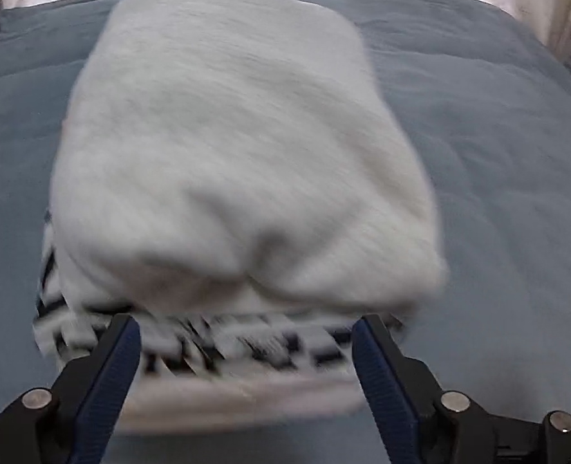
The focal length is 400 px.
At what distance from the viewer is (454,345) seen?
402 millimetres

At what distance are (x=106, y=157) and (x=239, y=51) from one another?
10.5cm

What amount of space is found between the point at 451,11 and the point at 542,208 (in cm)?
61.3

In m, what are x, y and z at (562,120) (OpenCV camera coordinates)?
(0.576, -0.220, 0.645)

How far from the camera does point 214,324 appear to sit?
0.258 meters

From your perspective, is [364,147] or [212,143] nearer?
[212,143]

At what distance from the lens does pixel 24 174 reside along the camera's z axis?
492 millimetres

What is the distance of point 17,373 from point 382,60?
0.763m

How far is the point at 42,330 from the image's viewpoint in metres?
0.243

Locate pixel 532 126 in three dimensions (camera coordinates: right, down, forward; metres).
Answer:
(0.468, -0.190, 0.619)

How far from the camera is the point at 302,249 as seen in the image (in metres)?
0.225

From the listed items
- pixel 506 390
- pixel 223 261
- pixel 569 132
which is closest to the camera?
pixel 223 261

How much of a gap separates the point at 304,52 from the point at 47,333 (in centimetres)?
27.3

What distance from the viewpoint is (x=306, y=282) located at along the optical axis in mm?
240

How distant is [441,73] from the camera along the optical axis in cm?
68.0

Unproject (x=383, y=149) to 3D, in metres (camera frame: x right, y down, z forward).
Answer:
(0.067, -0.055, 0.258)

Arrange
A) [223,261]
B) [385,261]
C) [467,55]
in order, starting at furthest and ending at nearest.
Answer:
1. [467,55]
2. [385,261]
3. [223,261]

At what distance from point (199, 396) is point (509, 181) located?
53.6 cm

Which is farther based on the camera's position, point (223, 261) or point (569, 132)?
point (569, 132)

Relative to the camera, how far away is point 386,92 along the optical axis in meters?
0.628

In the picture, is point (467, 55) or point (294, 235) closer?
point (294, 235)

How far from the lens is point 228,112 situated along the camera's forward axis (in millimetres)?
213

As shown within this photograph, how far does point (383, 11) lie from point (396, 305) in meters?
0.796
